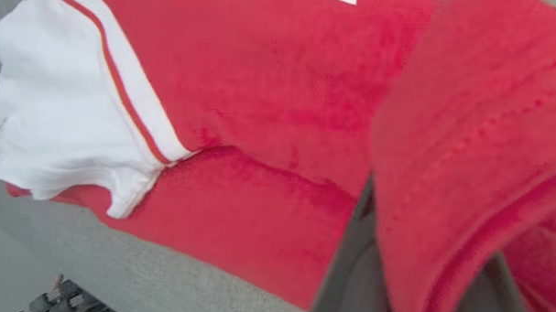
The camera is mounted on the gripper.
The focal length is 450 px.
Measured in 3D, the distance from point (53, 197) to point (227, 266) is 12.1 centimetres.
Point (227, 266) is at a depth of 22.4 centimetres.
Between point (53, 197) and point (387, 3), the nearer to the camera turns out to be point (387, 3).
The real-world distance between point (138, 112) and point (96, 65) is approximately 3.8 centimetres.
